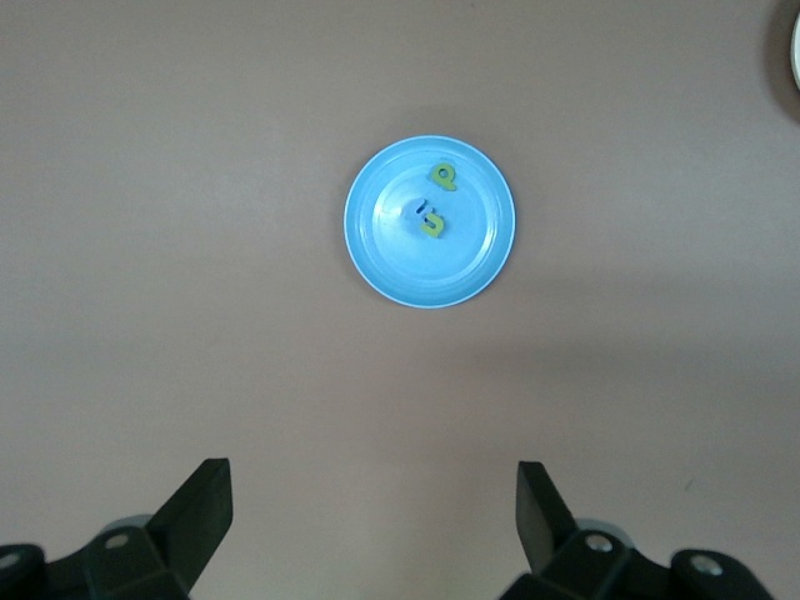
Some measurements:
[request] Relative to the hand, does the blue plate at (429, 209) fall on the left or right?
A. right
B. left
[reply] A. right
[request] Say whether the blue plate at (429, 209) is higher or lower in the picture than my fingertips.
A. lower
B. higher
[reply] B. higher
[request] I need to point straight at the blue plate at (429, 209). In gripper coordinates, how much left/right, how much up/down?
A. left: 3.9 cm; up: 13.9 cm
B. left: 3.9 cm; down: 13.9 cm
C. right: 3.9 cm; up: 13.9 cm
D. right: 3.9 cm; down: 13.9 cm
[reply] C. right: 3.9 cm; up: 13.9 cm
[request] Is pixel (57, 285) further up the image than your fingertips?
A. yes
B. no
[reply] A. yes
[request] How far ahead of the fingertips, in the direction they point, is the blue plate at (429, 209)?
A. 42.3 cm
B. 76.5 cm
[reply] A. 42.3 cm
